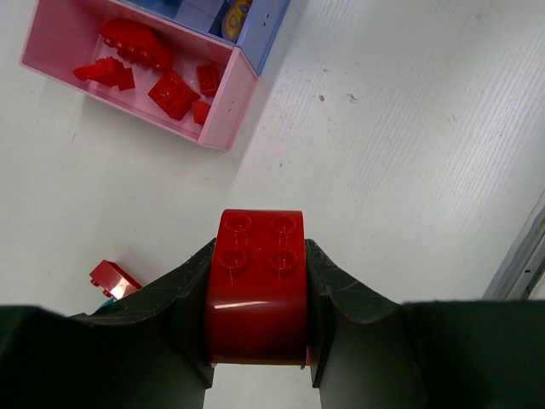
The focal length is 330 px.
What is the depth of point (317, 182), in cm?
30.7
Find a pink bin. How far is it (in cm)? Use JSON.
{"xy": [51, 51], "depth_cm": 27.7}
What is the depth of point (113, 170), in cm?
33.5
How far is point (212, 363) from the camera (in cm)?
11.0
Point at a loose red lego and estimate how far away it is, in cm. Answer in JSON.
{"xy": [115, 278], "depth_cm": 31.3}
